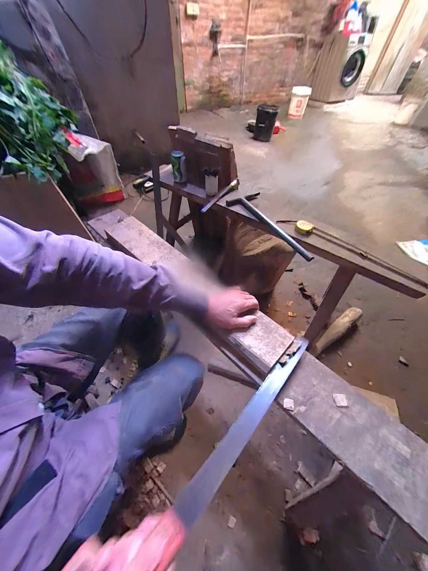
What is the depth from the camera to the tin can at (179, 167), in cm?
87.9
